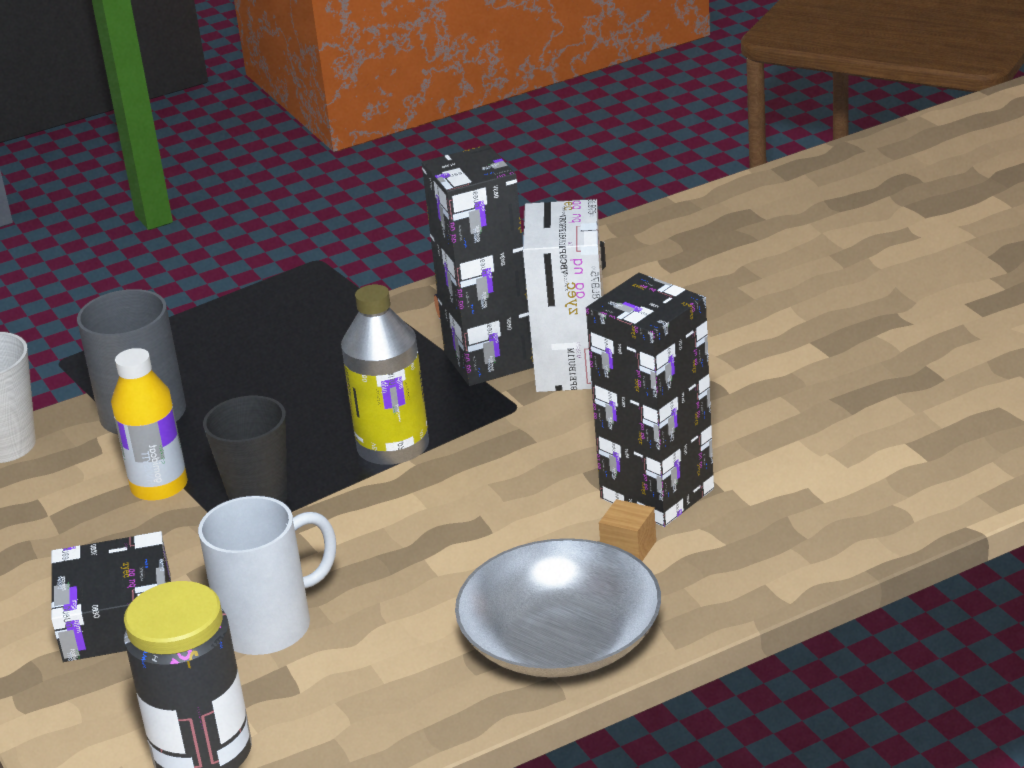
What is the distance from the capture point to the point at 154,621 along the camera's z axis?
159.3 centimetres

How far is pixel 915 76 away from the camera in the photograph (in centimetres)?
335.9

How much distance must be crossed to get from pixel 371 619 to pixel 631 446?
0.265 m

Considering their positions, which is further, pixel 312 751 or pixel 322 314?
pixel 322 314

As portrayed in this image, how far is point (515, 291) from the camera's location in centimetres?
205.5

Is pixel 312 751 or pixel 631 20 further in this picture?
pixel 631 20

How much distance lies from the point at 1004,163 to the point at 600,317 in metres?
0.758

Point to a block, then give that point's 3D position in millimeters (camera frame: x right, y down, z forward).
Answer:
[629,527], at (98, 120, 1820)

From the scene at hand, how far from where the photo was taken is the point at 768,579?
1.803 metres

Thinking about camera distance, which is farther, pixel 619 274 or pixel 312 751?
pixel 619 274

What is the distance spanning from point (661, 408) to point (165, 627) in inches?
18.36

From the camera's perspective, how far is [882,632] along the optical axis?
9.675ft

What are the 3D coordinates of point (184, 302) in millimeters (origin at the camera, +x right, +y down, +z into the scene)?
(-580, -144, 3862)

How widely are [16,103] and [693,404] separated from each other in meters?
2.914

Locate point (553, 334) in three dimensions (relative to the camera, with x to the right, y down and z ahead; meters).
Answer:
(0.039, -0.046, 2.035)

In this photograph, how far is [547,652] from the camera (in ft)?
5.717

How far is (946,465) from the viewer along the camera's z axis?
191.6 cm

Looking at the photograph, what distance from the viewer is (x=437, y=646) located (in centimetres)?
176.7
